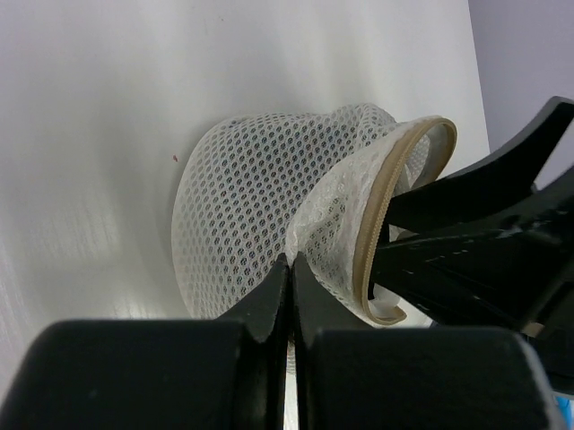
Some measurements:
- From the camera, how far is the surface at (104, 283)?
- 6.8 inches
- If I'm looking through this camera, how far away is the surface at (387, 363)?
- 1.3 inches
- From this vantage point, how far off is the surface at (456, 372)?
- 1.2 inches
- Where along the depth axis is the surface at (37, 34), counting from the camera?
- 6.3 inches
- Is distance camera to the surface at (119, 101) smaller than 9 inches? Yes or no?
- yes
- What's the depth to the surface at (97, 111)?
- 6.9 inches
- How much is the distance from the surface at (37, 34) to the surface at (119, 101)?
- 1.7 inches
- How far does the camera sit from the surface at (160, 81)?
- 7.8 inches
